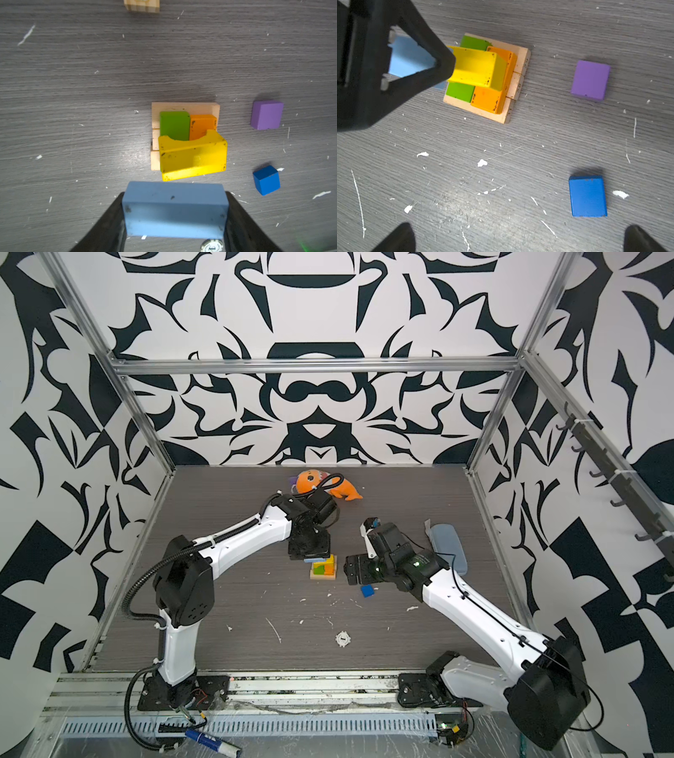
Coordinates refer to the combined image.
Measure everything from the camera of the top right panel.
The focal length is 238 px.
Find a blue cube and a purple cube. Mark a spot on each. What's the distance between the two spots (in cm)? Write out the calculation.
Blue cube: at (587, 197), depth ≈ 20.6 cm
Purple cube: at (590, 80), depth ≈ 21.6 cm
Offset in the image plane ≈ 9.6 cm
Depth offset = 21.6 − 20.6 = 1.0 cm
Distance = √(offset in the image plane² + depth offset²) = √(9.6² + 1.0²) = 9.7 cm
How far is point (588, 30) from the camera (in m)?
0.236
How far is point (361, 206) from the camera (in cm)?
29.4
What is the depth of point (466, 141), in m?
0.261
